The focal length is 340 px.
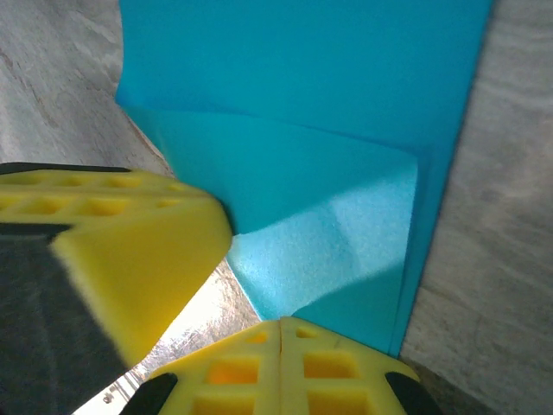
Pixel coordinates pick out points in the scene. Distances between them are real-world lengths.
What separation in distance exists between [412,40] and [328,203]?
3.2 cm

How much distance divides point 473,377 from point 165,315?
0.214ft

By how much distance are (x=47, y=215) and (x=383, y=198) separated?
70 mm

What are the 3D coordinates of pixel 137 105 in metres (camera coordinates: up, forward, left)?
(0.033, 0.108, 0.045)

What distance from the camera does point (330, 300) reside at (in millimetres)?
78

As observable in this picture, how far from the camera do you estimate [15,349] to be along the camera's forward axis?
69mm

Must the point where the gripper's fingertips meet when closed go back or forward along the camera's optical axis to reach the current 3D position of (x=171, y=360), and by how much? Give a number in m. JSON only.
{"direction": "forward", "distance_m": 0.074}

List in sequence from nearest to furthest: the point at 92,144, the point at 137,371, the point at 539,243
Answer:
the point at 539,243 < the point at 92,144 < the point at 137,371

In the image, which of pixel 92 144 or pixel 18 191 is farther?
pixel 92 144

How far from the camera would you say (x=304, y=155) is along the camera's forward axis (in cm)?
6.9

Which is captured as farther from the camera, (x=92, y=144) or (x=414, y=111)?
(x=92, y=144)

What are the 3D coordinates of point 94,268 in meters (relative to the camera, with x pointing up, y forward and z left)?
(-0.012, 0.067, 0.037)

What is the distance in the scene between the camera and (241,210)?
0.09 meters

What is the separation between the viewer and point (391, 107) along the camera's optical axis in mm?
55

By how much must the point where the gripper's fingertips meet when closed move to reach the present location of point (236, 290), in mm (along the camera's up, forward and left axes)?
(10, 13, 14)

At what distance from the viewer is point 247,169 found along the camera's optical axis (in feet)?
0.27

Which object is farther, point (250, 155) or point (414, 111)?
point (250, 155)

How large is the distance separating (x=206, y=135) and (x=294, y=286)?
45mm

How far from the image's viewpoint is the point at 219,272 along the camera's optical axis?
0.11 metres

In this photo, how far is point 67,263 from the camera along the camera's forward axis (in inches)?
2.57

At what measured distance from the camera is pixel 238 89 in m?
0.08

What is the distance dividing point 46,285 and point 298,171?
0.181 ft

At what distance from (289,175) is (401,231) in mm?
26

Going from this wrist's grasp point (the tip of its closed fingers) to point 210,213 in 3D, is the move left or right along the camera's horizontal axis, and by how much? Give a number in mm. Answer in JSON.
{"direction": "left", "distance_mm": 18}

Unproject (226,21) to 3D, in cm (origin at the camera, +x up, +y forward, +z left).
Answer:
(4.0, 7.2, 1.1)

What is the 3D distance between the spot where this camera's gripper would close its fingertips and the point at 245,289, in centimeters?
1.7

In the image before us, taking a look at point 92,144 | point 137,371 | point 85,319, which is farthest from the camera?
point 137,371
